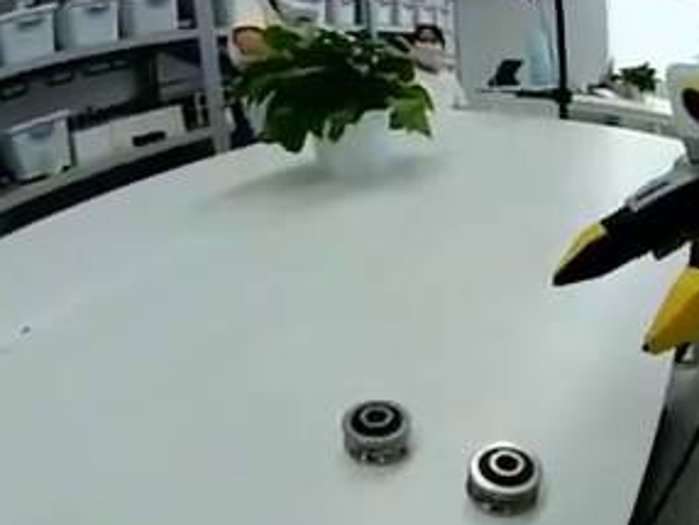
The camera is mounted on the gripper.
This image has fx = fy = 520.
- Who's farther from the camera here, the point at (120,316) or the point at (62,69)?
a: the point at (62,69) b: the point at (120,316)
- a: the point at (62,69)
- Which one is more distant from the lens: the point at (472,123) or the point at (257,306)?
a: the point at (257,306) b: the point at (472,123)
- b: the point at (472,123)
- What's the z-distance of the point at (106,28) from the camera?
a: 2.03 m b: 0.99 m
- a: 2.03 m
- How far is the point at (106,28) away from the point at (62,69)?
a: 0.27 m b: 0.96 m c: 0.15 m d: 0.51 m
- d: 0.51 m
- Camera distance of the point at (6,157)?
a: 2.06 m b: 3.39 m
- a: 2.06 m
- Tell me how far into the scene the point at (20,106) sits, measured from the camera.
a: 1.47 m b: 2.26 m
- b: 2.26 m
